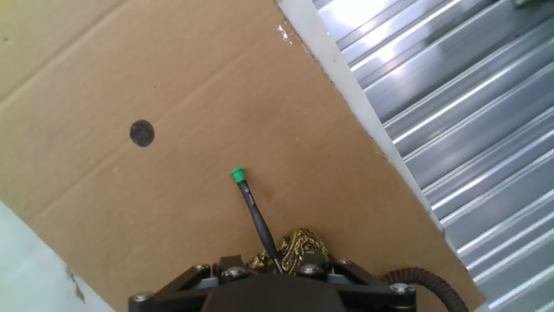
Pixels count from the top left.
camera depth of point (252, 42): 32.1 cm.
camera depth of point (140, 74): 31.7 cm.
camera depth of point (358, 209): 36.6 cm.
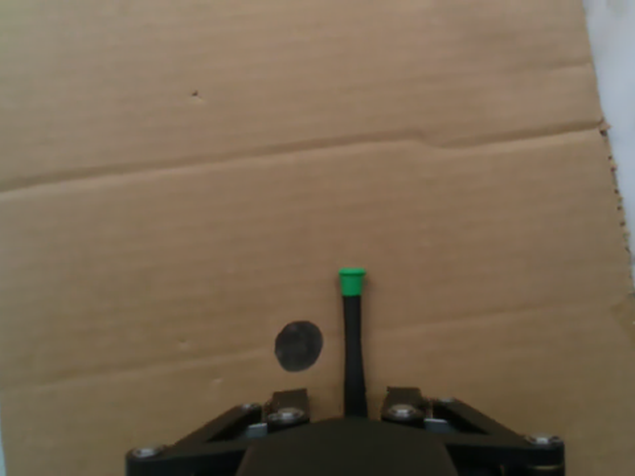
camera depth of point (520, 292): 26.8 cm.
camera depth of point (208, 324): 27.2 cm.
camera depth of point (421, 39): 27.7 cm.
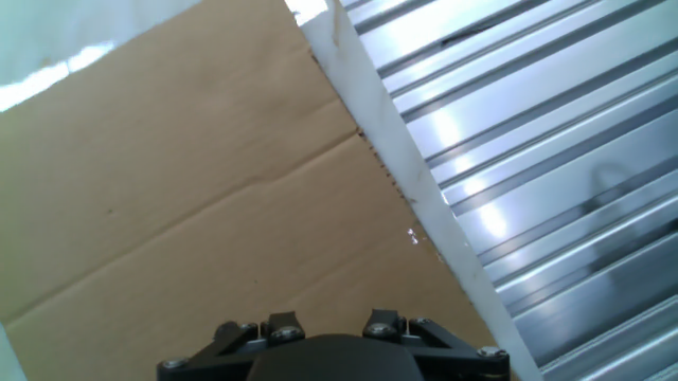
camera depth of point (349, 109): 36.5 cm.
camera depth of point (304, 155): 35.4 cm.
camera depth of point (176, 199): 35.0 cm.
